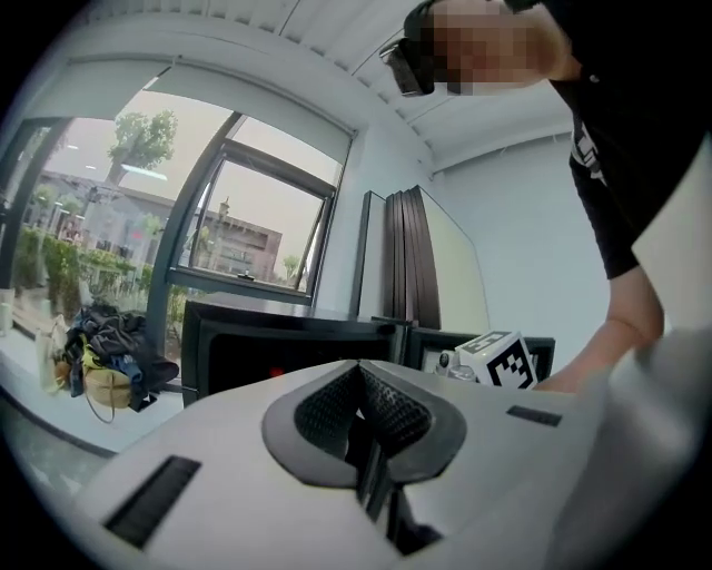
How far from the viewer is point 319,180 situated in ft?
3.710

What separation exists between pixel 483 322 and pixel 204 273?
5.759ft

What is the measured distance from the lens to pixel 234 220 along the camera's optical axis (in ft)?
2.902

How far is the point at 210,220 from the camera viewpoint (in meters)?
0.796

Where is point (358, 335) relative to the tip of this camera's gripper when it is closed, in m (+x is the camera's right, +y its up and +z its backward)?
(-0.005, -0.041, -0.177)

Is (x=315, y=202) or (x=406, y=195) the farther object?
(x=315, y=202)

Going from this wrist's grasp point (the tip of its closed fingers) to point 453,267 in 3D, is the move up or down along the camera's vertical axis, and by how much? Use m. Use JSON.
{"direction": "up", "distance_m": 0.128}

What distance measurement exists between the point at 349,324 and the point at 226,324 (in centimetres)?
18.1

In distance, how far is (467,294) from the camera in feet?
2.869

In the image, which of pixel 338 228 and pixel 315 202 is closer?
pixel 338 228

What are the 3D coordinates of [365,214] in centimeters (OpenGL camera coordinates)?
(4.9, 40.7, -96.6)

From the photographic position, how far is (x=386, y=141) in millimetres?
1207

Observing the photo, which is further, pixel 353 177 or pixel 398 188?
pixel 398 188

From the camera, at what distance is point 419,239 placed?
0.754m

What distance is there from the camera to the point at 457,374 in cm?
14.9

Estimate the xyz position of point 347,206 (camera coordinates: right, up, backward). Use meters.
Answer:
(-0.062, 0.479, -1.011)

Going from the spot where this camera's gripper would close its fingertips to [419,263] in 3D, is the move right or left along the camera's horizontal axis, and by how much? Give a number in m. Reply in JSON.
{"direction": "right", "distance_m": 0.274}

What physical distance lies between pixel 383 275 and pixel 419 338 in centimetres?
64.1

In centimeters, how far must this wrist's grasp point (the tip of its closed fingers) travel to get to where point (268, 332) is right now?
15.1

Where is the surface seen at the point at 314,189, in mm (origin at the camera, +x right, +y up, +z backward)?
(-315, 676, -1120)

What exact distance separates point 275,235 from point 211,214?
0.431 metres

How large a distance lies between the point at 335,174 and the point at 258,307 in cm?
136.2

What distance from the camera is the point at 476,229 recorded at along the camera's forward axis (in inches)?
50.59

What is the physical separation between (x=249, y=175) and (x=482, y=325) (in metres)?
1.849

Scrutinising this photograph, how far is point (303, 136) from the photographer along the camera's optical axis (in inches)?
38.18
